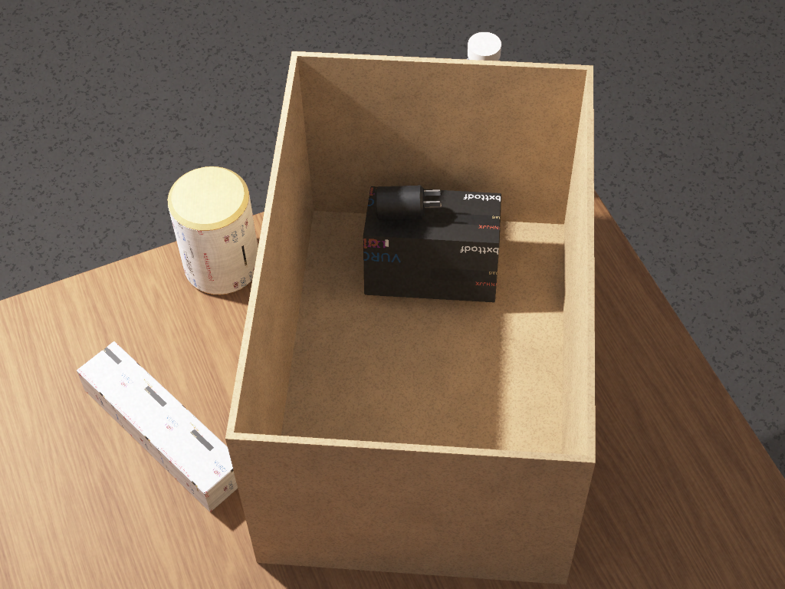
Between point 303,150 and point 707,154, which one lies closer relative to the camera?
point 303,150

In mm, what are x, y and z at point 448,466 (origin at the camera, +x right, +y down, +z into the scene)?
(40, 123, 944)

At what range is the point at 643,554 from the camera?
3.663 feet

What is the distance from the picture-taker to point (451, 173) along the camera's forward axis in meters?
1.261

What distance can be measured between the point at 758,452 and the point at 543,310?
0.234m

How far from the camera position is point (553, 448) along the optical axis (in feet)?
3.843

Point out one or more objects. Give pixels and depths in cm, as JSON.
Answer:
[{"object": "can", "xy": [214, 229], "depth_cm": 118.6}, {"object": "box", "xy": [160, 425], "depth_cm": 115.2}]

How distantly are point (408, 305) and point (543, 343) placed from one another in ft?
0.435

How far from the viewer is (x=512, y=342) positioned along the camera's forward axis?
123.4 centimetres

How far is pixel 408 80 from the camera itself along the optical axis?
3.807ft

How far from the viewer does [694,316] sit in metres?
2.082

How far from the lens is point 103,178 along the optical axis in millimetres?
2261

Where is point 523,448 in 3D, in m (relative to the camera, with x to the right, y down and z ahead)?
(0.116, 0.136, 1.172)

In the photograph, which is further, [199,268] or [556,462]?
[199,268]

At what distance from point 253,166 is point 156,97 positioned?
0.805ft

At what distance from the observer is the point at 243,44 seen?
7.987 feet

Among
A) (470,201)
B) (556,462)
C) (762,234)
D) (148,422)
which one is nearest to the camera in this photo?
(556,462)

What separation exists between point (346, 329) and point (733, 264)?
107.3 cm
